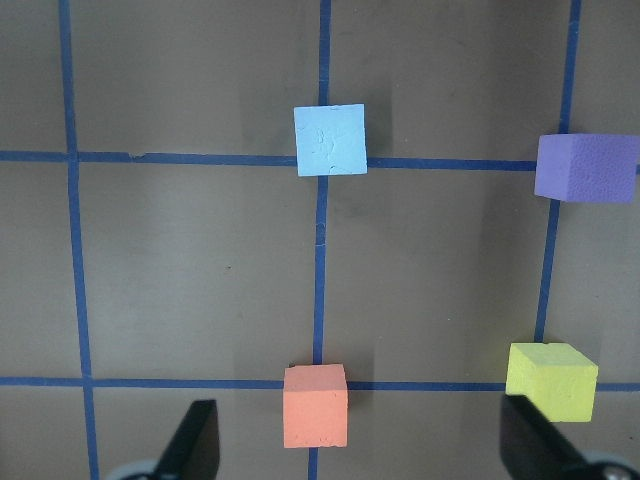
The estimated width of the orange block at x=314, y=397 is 2.4 inches.
